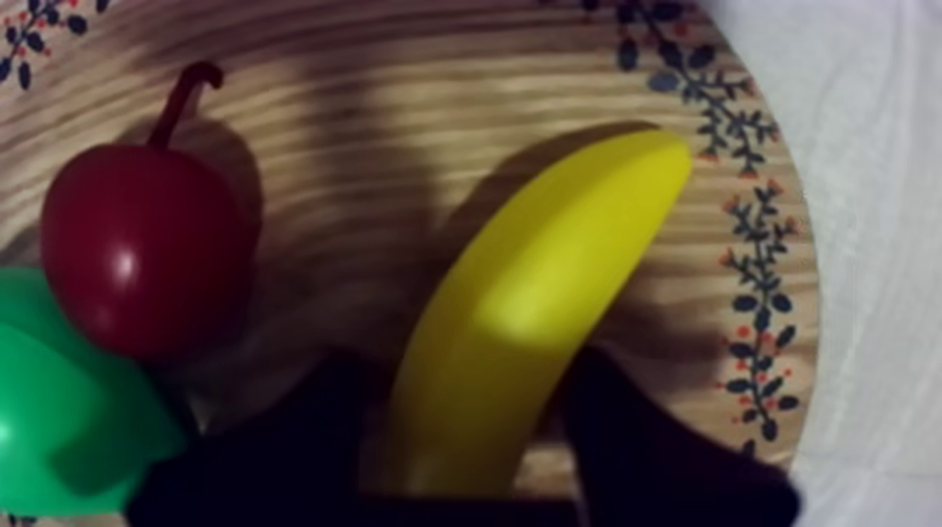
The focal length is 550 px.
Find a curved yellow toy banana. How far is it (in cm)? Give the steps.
Pixel: (534, 281)
Edges: (452, 268), (582, 342)
Size in the image = √((582 − 452)² + (342 − 268)²) = 150 px
Actual size ≈ 2.9 cm
Depth = focal length × actual size / size in the image = 550 × 2.9 / 150 = 10.6 cm
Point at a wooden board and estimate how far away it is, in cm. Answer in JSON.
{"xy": [400, 105], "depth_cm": 11.7}
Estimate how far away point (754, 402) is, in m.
0.14
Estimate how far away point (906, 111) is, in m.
0.14
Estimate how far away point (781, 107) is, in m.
0.13
